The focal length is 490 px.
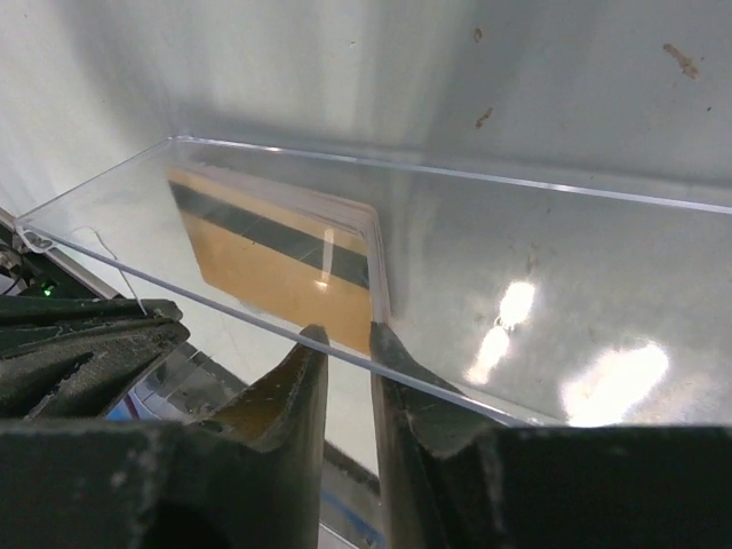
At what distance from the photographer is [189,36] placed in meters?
0.145

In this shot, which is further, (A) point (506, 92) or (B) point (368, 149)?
(B) point (368, 149)

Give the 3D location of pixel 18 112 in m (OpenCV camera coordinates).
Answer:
(-0.180, -0.084, 0.247)

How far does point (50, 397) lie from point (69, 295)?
0.238 metres

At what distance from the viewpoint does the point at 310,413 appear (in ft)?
0.280

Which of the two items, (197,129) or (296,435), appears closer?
(296,435)

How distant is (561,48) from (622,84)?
0.013 meters

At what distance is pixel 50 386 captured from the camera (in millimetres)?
170

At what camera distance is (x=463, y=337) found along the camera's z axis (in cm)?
15.7

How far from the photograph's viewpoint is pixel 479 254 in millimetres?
133

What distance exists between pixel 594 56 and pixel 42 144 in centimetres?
27.2

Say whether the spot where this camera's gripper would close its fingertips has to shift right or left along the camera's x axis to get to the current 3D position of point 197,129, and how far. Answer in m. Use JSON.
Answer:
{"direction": "left", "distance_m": 0.054}

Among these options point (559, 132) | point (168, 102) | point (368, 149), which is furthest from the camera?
point (168, 102)

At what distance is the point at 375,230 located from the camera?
149mm

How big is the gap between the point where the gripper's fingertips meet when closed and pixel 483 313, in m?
0.040

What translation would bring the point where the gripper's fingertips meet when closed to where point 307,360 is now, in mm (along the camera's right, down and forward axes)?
(-8, 1, -41)

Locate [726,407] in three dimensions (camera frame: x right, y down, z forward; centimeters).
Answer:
(8.6, 3.2, 11.9)

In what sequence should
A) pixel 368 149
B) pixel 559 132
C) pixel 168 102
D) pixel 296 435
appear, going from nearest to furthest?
pixel 296 435, pixel 559 132, pixel 368 149, pixel 168 102

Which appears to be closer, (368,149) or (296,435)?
(296,435)

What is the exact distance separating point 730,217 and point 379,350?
0.076 m

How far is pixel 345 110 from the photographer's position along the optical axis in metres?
0.129

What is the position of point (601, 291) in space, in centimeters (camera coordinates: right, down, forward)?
(5.6, 0.4, 11.9)

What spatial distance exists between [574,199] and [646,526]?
8.9 cm

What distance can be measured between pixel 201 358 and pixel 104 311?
144mm

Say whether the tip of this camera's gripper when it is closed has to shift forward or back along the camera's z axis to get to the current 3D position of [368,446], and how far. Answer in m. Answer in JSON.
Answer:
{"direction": "forward", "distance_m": 0.103}

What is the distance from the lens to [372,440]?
246 mm

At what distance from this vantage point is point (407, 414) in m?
0.080
